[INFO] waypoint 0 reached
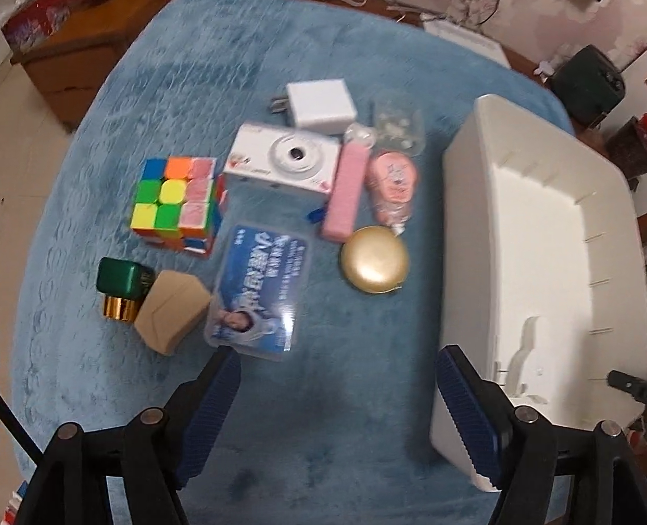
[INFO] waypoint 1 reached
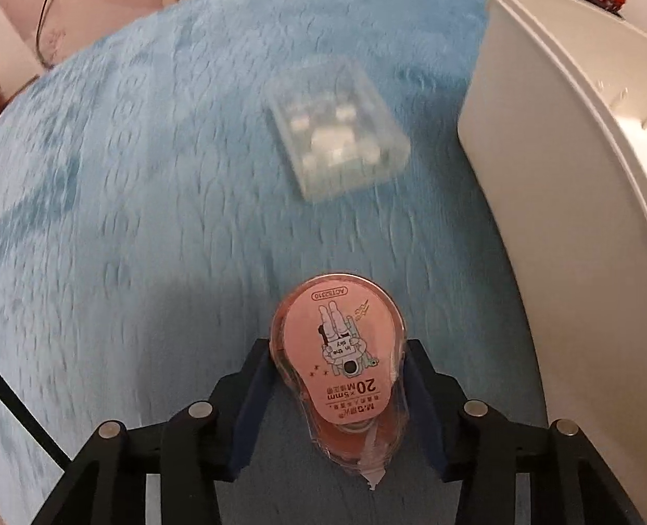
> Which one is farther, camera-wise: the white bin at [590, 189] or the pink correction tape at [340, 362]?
Of the two, the white bin at [590, 189] and the pink correction tape at [340, 362], the farther is the pink correction tape.
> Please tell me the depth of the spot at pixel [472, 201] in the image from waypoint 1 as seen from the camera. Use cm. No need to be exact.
The spot at pixel [472, 201] in the image from waypoint 1 sits 13 centimetres from the camera.
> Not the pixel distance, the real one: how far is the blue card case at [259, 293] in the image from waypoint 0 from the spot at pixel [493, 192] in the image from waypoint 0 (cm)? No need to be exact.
The segment joining the blue card case at [259, 293] in the image from waypoint 0 and the spot at pixel [493, 192] in the image from waypoint 0 has a length of 18 centimetres.
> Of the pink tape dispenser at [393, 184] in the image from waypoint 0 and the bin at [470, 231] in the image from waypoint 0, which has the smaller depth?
In the depth comparison of the pink tape dispenser at [393, 184] in the image from waypoint 0 and the bin at [470, 231] in the image from waypoint 0, the closer one is the bin.
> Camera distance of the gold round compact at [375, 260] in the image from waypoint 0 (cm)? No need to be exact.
The gold round compact at [375, 260] in the image from waypoint 0 has a depth from the camera of 24 centimetres.
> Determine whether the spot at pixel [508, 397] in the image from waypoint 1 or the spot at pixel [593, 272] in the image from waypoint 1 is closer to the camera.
In the depth comparison of the spot at pixel [508, 397] in the image from waypoint 1 and the spot at pixel [593, 272] in the image from waypoint 1, the closer one is the spot at pixel [593, 272] in the image from waypoint 1.
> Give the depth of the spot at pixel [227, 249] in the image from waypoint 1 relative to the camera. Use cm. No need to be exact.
Measured from the camera, the spot at pixel [227, 249] in the image from waypoint 1 is 13 centimetres away.
